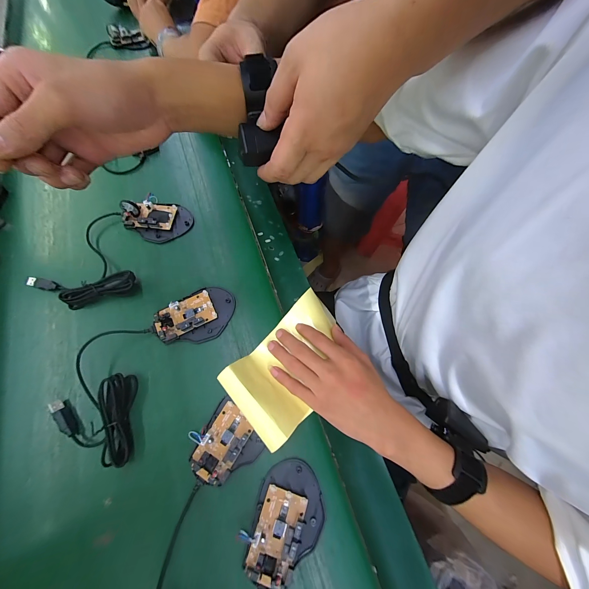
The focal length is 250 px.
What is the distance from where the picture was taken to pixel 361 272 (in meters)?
1.177

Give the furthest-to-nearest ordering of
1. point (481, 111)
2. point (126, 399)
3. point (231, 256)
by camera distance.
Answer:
point (231, 256) > point (126, 399) > point (481, 111)

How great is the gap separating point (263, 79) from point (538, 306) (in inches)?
11.84

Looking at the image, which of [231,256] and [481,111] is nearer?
[481,111]

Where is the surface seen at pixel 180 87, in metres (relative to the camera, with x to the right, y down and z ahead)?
(-0.096, -0.174, 0.208)

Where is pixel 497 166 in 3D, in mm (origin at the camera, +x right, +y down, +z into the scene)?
(164, -104, 201)

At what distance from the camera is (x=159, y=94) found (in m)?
0.204

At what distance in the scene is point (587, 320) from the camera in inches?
5.94

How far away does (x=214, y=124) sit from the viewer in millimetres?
245

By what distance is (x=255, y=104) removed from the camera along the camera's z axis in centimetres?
23.9

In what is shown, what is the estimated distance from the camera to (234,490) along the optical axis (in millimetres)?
277

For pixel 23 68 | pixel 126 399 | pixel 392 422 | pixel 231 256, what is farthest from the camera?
pixel 231 256

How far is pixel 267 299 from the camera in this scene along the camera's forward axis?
36.0 cm

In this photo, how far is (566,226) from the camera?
154mm

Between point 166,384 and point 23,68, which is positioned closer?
point 23,68

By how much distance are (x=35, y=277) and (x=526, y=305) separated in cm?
57.4

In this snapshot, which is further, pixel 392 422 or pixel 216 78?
pixel 392 422

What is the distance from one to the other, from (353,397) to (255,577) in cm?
19.2

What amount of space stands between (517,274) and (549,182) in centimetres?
6.2

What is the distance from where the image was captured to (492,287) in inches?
8.10

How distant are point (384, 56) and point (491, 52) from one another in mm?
92

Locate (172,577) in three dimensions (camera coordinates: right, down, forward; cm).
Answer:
(-12.1, 28.1, 24.7)

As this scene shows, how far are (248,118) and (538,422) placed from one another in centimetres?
36.1
